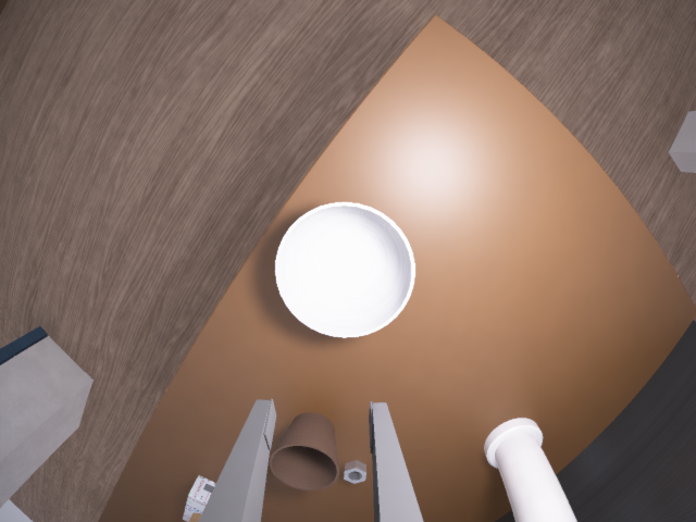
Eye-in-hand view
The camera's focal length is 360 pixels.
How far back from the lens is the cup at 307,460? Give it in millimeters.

Maybe 438 millimeters.

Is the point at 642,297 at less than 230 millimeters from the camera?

Nope

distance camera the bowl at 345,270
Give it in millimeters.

Close to 402 millimeters.

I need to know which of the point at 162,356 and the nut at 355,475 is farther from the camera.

The point at 162,356, by depth.

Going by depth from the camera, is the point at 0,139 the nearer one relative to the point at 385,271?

Nope

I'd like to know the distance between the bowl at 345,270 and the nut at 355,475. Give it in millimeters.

Estimated: 319 millimeters.

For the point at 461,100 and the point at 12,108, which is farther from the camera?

The point at 12,108 is further.

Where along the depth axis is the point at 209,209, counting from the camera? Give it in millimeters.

It's about 1245 millimeters away.

